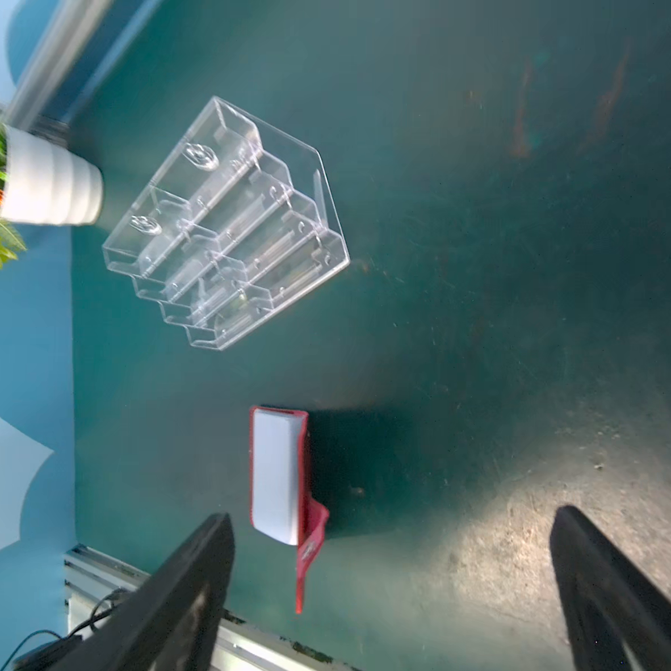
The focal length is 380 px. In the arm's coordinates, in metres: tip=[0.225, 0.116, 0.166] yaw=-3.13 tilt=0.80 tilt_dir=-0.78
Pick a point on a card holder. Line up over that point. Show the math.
Card holder: pixel (278, 471)
Spot straight below the gripper: (535, 436)
Error right in the picture ≈ -0.203 m
Error up in the picture ≈ -0.050 m
Picture right, in the arm's axes = (cos(yaw), sin(yaw)) = (cos(-3.13), sin(-3.13)) = (-1.000, -0.012)
Picture up, in the arm's axes = (-sin(yaw), cos(yaw)) = (0.012, -1.000)
Move = error right * picture right + error up * picture up = -0.203 * (-1.000, -0.012) + (-0.050) * (0.012, -1.000) = (0.202, 0.052) m
Goal = tip + move = (0.225, 0.116) + (0.202, 0.052) = (0.427, 0.168) m
Length of the move = sqrt(0.202^2 + 0.052^2) = 0.209 m
Lined up to begin with (within 0.02 m)? 0.209 >= 0.02, so no
